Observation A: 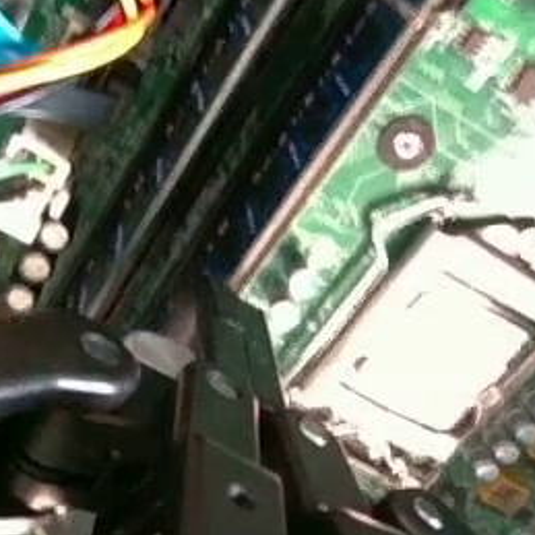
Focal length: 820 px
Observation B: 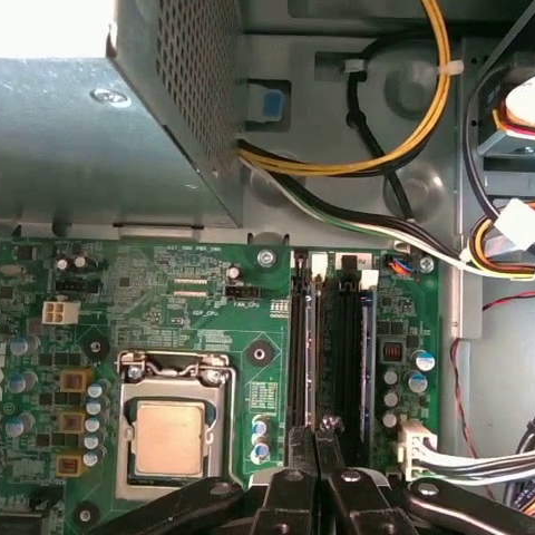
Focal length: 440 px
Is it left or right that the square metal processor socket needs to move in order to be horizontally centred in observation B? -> right
